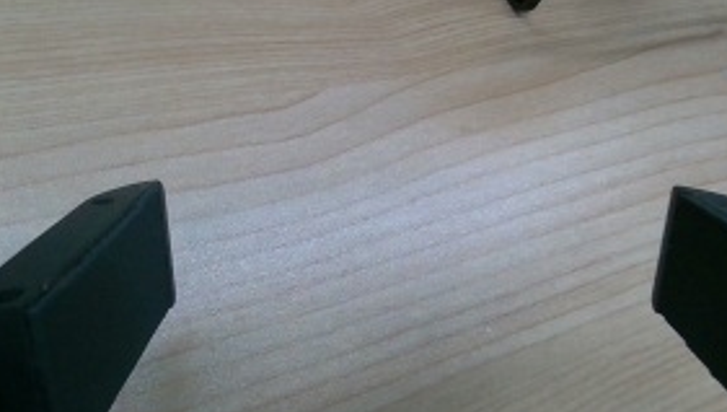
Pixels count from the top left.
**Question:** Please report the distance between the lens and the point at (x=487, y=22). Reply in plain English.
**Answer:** 179 mm or so.

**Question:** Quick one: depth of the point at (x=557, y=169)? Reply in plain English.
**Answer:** It's about 155 mm away.

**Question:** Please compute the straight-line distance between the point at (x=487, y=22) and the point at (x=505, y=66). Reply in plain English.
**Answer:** ~19 mm

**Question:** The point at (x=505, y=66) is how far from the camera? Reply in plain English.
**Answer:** Roughly 171 mm from the viewpoint.

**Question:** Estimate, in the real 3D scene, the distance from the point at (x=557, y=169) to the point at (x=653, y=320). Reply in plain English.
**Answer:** Best guess: 44 mm.

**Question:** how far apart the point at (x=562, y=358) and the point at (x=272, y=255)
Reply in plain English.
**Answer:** Close to 69 mm.

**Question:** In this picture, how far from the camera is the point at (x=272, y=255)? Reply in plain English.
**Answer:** Maybe 126 mm.

